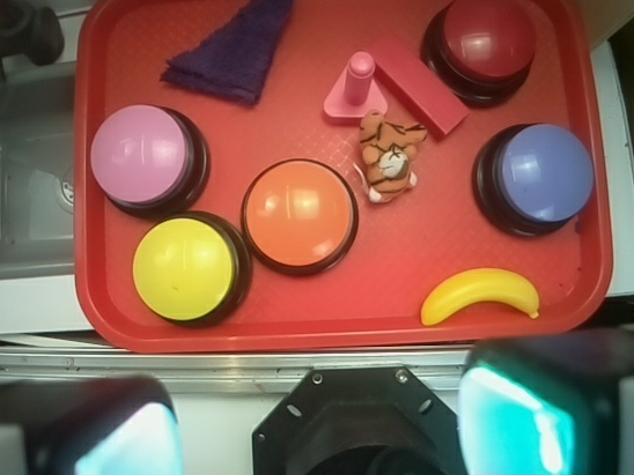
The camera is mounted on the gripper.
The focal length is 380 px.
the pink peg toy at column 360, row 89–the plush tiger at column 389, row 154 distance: 4.8 centimeters
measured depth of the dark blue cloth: 28.0 centimeters
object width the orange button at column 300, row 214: 7.9 centimeters
